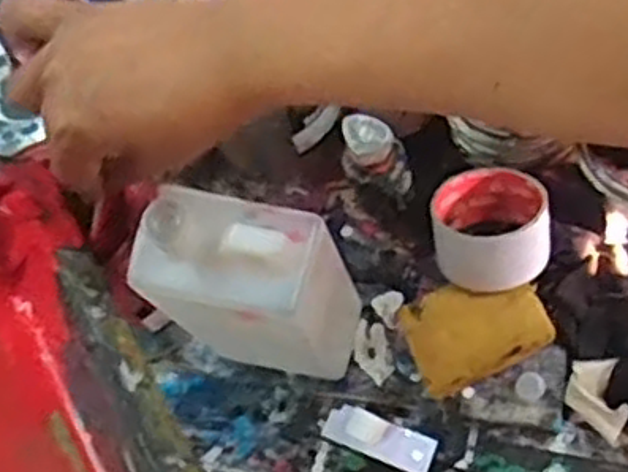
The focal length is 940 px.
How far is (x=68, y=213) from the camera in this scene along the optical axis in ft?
1.91

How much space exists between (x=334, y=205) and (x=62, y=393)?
27.3cm

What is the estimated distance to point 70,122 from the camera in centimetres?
47.1

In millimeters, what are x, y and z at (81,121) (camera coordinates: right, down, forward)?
(-106, -54, 468)

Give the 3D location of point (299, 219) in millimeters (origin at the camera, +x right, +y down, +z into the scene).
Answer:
(-6, -9, 523)

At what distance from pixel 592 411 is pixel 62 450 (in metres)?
0.35

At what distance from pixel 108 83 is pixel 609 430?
1.348 feet

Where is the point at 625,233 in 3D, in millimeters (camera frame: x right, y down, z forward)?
(240, -2, 692)

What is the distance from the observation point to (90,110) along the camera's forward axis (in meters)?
0.46

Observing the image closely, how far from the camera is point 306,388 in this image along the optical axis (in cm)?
70.1

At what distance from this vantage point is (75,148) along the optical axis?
481 mm

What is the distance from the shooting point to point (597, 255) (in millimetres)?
682

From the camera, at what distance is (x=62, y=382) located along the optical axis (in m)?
0.53

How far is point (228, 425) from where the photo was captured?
706mm

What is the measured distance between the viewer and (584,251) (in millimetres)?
681
